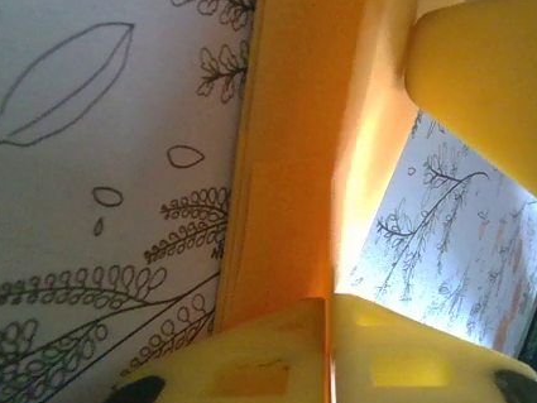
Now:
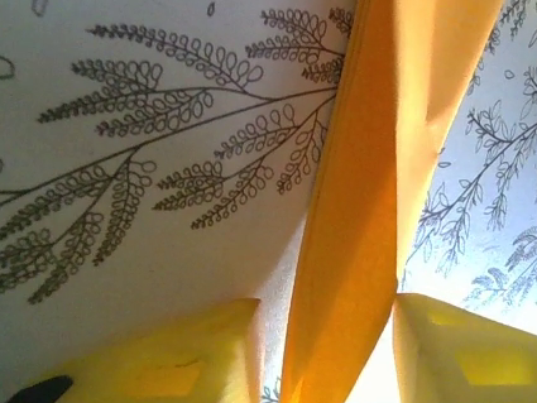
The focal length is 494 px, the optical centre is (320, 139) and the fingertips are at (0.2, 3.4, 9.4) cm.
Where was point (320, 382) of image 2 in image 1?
out of view
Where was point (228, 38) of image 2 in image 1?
[122, 252]
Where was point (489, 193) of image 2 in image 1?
[397, 289]
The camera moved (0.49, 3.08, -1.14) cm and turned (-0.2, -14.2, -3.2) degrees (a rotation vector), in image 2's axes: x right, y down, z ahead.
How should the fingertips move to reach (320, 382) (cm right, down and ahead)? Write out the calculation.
Same point in image 1: out of view, so can't triangulate
Depth ≈ 10.2 cm
Right of the camera = (x - centre x) × depth / focal length = (320 - 320) × 10.2 / 494 = 0.0 cm
Down from the camera = (y - centre y) × depth / focal length = (382 - 139) × 10.2 / 494 = 5.0 cm
Offset = (right, down, depth) - fingertips = (0.0, 5.0, 10.2) - (0.2, 3.4, 9.4) = (-0.2, 1.6, 0.8) cm
Between the fingers? no
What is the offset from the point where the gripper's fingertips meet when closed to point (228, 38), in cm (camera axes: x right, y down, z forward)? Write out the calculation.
Same point in image 1: (122, 252)
Lens distortion: small
Without the rotation = (122, 252) rotated by (0.2, 14.2, 3.2) degrees = (248, 236)
Shift in y = 236 - 38 = 198 px
Pixels from centre = 236 - 139 = 97 px
Depth = (focal length × move down - pixels from centre × move ahead) / shift = (494 × 3.08 - 97 × (-1.14)) / 198 = (1521.52 - (-110.58)) / 198 = 1632.1 / 198 = 8.2 cm
Right of the camera = (x - centre x) × depth / focal length = (228 - 320) × 8.2 / 494 = -1.5 cm
Down from the camera = (y - centre y) × depth / focal length = (38 - 139) × 8.2 / 494 = -1.7 cm
Offset = (right, down, depth) - fingertips = (-1.5, -1.7, 8.2) - (0.2, 3.4, 9.4) = (-1.7, -5.1, -1.2) cm
Between the fingers? no
